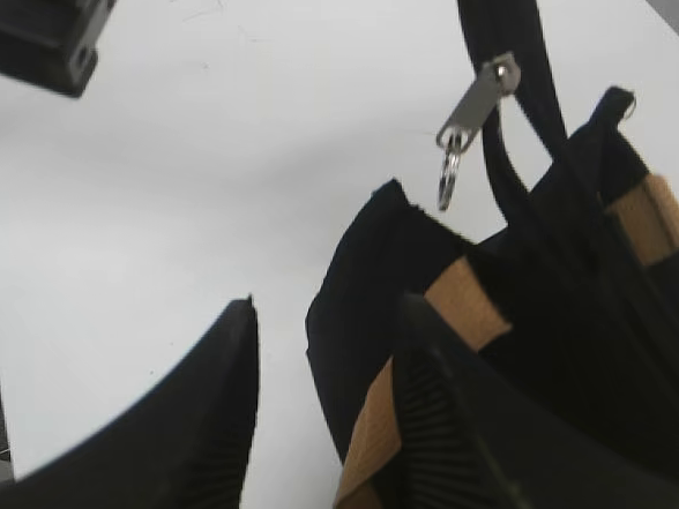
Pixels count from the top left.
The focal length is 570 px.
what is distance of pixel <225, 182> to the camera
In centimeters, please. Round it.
40
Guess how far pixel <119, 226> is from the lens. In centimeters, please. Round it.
39
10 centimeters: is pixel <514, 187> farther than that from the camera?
Yep.
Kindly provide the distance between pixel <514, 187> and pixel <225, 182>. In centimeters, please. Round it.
26
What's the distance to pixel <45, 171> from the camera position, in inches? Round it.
16
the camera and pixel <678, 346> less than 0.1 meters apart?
Nope.
